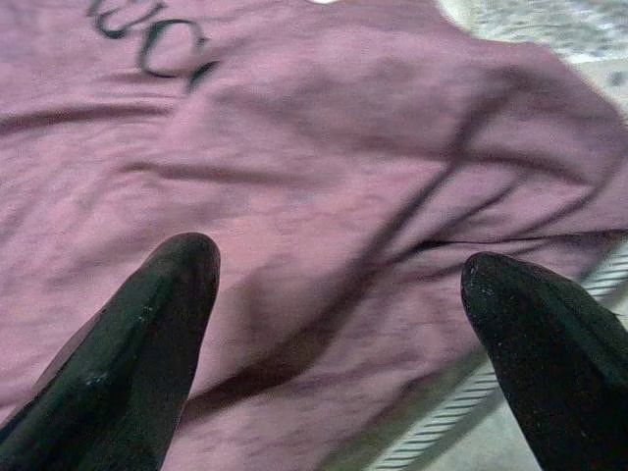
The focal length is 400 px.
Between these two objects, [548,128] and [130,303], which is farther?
[548,128]

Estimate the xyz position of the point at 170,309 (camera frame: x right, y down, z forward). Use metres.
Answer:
(-0.026, 0.013, 0.071)

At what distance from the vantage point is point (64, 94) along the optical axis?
0.237 meters

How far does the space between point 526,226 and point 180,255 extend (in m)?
0.107

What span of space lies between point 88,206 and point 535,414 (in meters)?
0.187

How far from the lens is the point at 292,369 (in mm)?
131

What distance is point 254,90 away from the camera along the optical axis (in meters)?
0.137

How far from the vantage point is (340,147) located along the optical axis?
0.439 feet

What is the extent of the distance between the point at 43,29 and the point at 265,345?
29.4cm

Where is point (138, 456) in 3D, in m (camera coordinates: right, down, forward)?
(-0.028, 0.035, 0.063)

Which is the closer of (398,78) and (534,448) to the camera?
(534,448)

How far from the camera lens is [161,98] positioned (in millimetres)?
212

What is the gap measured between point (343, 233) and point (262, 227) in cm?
3.1

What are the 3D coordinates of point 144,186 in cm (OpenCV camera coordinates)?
(-7.7, -2.2, 17.8)

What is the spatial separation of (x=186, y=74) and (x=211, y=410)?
0.172m

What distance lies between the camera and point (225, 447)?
0.129 meters

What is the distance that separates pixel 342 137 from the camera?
0.431ft

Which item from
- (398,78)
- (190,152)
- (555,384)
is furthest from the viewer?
(190,152)

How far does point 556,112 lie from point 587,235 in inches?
1.83

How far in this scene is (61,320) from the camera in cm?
16.2

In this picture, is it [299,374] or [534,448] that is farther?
[299,374]

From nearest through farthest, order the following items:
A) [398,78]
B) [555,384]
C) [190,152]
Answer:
1. [555,384]
2. [398,78]
3. [190,152]

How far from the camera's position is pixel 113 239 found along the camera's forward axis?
0.170m
